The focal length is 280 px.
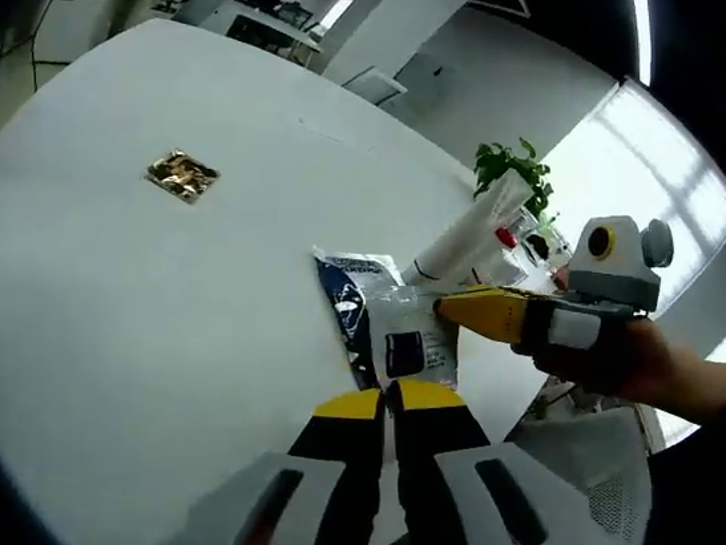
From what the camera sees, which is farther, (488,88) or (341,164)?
(488,88)

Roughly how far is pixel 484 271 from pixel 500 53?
339.7cm

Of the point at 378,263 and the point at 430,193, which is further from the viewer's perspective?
the point at 430,193

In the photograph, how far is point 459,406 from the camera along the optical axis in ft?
0.27

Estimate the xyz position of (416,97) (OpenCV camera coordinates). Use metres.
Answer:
(0.640, -2.157, 2.948)

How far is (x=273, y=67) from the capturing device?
2.083 feet

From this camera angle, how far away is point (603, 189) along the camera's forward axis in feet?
5.54

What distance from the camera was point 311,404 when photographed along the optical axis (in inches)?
7.27

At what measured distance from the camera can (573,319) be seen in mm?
123

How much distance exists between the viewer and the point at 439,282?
13.09 inches

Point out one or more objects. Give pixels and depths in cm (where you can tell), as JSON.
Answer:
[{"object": "mesh chair", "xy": [614, 468]}, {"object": "silver sachet", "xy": [411, 340], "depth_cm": 14.7}, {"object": "gold foil packet", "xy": [182, 176], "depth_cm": 22.7}, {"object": "potted plant", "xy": [509, 164]}, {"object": "round white table", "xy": [150, 294], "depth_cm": 15.5}, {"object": "white tube", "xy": [463, 234], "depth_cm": 28.7}]

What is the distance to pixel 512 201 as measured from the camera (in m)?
0.26

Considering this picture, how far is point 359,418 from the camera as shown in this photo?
0.08 m

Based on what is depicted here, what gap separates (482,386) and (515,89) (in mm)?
3058

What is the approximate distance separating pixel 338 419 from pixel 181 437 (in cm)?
11.6

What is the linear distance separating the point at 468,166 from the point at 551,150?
2.903 feet

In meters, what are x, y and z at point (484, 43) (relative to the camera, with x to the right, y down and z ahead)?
(1.408, -2.717, 2.271)

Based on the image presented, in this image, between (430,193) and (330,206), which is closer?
(330,206)
